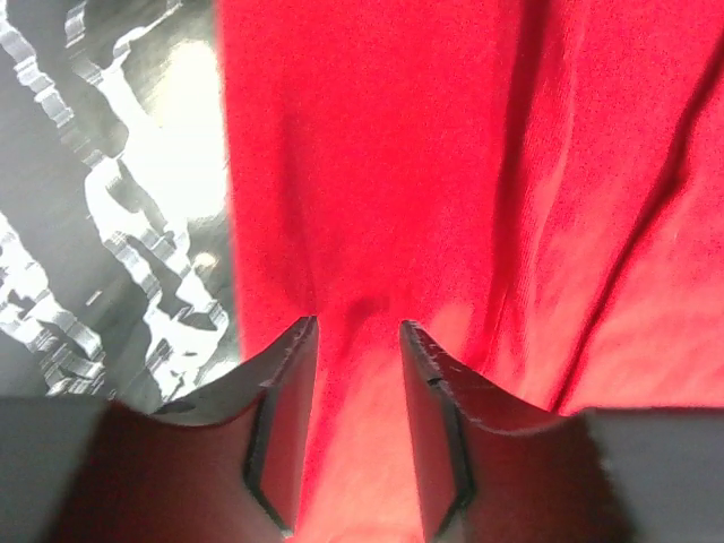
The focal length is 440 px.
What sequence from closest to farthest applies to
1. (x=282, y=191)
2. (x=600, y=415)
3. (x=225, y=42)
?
(x=600, y=415) → (x=225, y=42) → (x=282, y=191)

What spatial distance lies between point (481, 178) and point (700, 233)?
83 millimetres

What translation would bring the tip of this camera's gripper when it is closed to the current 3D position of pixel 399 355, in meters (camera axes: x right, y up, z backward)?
(0.016, -0.011, -0.020)

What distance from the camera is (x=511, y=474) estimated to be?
0.164 feet

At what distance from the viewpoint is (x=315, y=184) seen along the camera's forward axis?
0.14 m

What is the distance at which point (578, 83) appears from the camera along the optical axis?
12.5 cm

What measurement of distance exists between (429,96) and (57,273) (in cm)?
13.1

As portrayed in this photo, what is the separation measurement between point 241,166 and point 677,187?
0.14 m

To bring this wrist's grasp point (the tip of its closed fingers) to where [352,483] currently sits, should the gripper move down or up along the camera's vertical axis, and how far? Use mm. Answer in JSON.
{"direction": "down", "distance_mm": 78}

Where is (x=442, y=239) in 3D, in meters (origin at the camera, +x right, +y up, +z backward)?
(0.026, 0.012, -0.147)

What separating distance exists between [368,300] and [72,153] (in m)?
0.10

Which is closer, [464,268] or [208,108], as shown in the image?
[208,108]

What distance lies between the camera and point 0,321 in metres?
0.15

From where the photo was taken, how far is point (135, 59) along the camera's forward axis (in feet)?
0.38

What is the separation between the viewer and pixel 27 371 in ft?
0.53

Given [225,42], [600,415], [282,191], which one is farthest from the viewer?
[282,191]

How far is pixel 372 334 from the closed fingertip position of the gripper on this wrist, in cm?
1.6

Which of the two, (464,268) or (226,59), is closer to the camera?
(226,59)

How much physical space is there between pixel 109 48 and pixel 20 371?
121 mm

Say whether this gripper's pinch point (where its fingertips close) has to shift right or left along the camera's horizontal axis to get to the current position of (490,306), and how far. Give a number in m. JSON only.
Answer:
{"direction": "right", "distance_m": 0.049}

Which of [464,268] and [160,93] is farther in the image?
[464,268]

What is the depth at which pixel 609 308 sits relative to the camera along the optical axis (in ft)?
0.54

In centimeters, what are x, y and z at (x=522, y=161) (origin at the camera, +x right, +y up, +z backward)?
(4.8, 3.5, -13.5)

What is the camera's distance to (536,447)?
43 millimetres

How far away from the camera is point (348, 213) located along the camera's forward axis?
0.14 meters

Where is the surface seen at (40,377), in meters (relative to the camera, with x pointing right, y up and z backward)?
(-0.120, -0.038, -0.162)

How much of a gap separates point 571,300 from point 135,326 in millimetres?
158
